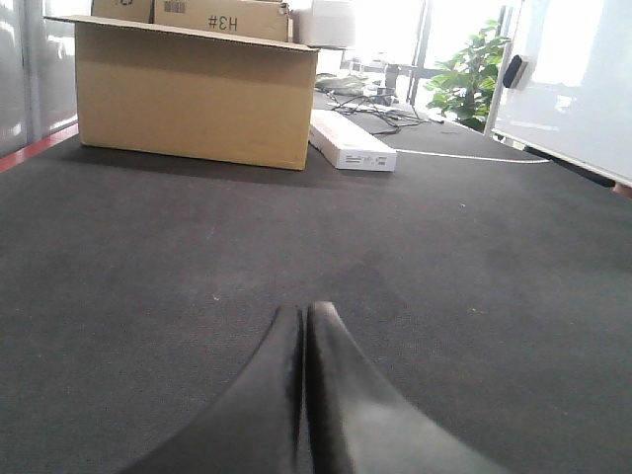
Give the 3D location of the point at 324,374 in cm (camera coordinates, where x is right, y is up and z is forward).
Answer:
(0.3, -2.7, 8.5)

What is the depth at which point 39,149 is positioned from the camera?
100.0cm

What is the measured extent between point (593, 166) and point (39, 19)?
4.487ft

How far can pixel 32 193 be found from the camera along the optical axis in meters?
0.704

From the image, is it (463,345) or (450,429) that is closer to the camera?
(450,429)

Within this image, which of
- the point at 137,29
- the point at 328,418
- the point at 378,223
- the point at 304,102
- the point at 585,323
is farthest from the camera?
the point at 304,102

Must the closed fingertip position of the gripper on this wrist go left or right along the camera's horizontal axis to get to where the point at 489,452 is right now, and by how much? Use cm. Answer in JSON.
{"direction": "right", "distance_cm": 12.5}

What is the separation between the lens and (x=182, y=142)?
972 mm

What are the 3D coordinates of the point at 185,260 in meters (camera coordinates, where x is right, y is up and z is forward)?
(-0.140, -0.050, 0.560)

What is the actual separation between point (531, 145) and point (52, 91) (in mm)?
1381

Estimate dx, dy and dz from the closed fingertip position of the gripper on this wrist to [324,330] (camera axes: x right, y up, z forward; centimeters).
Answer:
(0.3, 0.6, -1.8)

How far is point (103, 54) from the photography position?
0.900 m

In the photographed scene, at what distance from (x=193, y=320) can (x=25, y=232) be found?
27.5cm

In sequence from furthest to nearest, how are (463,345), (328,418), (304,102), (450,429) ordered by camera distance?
(304,102), (463,345), (450,429), (328,418)

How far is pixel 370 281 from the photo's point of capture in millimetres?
564

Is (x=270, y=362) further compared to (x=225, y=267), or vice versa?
(x=225, y=267)

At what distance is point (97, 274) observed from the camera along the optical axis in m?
0.505

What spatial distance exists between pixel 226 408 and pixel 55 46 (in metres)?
1.220

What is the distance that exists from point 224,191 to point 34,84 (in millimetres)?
509

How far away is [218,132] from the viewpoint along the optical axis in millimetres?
966

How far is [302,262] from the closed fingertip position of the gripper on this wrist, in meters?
0.473

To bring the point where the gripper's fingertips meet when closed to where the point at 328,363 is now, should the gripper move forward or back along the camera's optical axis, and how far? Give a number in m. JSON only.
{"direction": "back", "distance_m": 0.033}

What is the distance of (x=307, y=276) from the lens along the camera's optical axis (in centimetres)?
55.9

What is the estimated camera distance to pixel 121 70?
0.912m

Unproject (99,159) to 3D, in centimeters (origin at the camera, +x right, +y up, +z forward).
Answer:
(-38.4, 10.6, 90.6)

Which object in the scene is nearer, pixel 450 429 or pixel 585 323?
pixel 450 429

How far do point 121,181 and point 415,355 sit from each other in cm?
57.0
